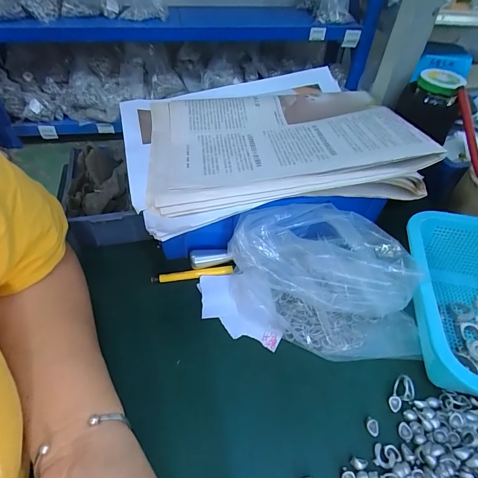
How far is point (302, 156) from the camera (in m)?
0.35
